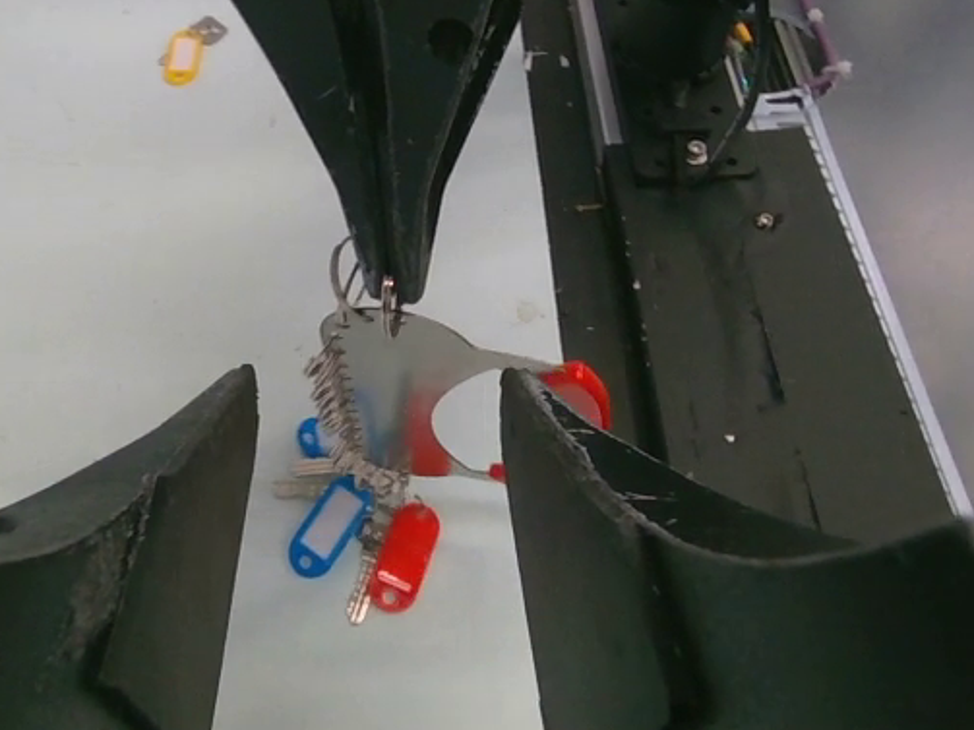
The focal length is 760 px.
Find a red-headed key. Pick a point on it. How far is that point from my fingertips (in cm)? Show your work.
Where the fingertips would meet: at (374, 386), depth ≈ 14.9 cm
Red-headed key: at (409, 543), depth ≈ 33.0 cm
Forward = object depth − fingertip depth = 33.0 − 14.9 = 18.1 cm
Right of the fingertips ≈ 1.3 cm
Down from the fingertips ≈ 9.0 cm
Distance = √(forward² + right² + down²) = √(18.1² + 1.3² + 9.0²) = 20.3 cm
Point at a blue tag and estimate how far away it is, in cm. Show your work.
Position in the image: (335, 517)
Opposite edges: (308, 513), (347, 542)
Size in pixels = √((347 − 308)² + (542 − 513)²) = 49 px
Real size ≈ 2.2 cm
Distance from the camera = focal length × real size ÷ size in pixels = 760 × 2.2 ÷ 49 = 34.1 cm
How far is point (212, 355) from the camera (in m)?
0.395
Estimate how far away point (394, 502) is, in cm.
33.9
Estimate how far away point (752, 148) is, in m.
0.434
